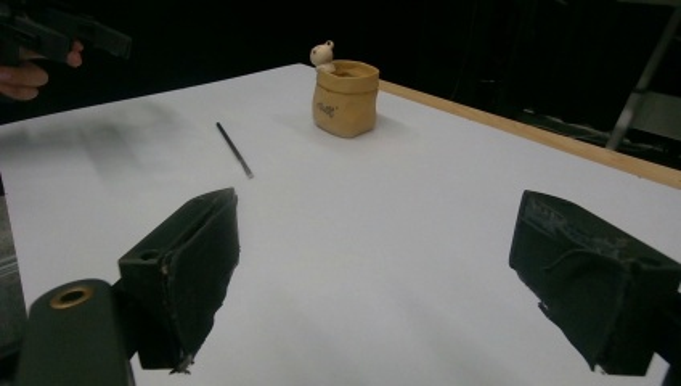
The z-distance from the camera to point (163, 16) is 107.1cm.
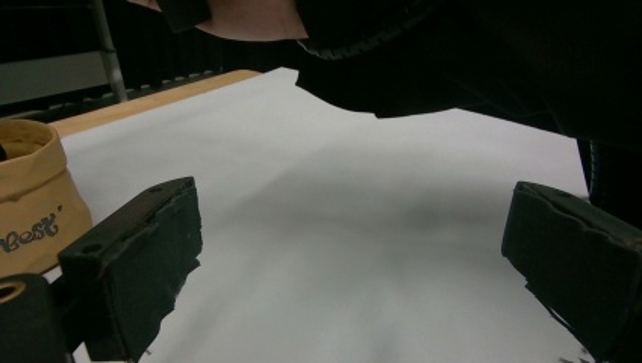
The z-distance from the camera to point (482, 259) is 24.5cm.
